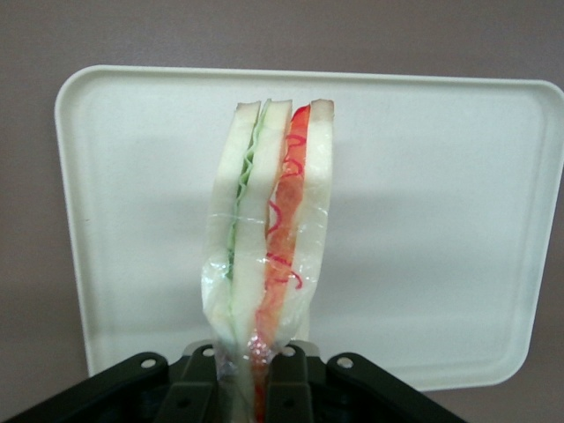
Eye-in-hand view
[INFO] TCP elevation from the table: 4.3 inches.
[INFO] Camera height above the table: 10.2 inches.
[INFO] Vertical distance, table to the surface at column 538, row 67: 0.0 inches.
